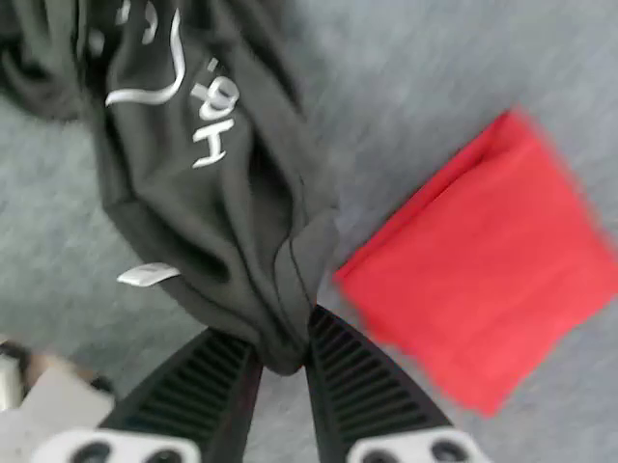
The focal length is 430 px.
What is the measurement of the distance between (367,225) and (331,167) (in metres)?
0.045

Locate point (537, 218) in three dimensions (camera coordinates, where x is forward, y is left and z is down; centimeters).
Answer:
(30.0, -15.0, -0.9)

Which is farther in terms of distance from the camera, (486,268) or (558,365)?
(558,365)

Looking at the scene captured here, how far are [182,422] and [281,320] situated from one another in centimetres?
4.1

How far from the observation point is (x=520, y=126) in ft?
0.935

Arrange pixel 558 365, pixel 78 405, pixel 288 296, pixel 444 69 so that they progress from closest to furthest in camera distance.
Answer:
pixel 288 296
pixel 78 405
pixel 444 69
pixel 558 365

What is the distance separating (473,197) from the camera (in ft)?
0.908

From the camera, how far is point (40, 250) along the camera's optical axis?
9.44 inches

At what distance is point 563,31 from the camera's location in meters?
0.294

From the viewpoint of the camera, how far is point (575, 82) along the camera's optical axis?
0.993ft

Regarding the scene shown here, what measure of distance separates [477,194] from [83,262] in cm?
23.9

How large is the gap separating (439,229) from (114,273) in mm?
198

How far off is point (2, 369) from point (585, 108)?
0.405 m

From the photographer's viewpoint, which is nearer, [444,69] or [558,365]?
[444,69]

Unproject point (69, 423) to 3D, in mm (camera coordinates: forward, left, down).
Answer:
(229, 131, 101)

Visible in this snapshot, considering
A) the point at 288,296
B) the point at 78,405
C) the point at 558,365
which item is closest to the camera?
the point at 288,296

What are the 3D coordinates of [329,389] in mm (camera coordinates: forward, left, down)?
(96, -2, 35)

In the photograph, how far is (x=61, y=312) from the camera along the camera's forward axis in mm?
248

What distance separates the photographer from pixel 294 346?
119mm

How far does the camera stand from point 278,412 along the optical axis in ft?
0.974

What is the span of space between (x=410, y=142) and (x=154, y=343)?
0.203m

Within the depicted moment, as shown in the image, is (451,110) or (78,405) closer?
(78,405)

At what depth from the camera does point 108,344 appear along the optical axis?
0.257 metres
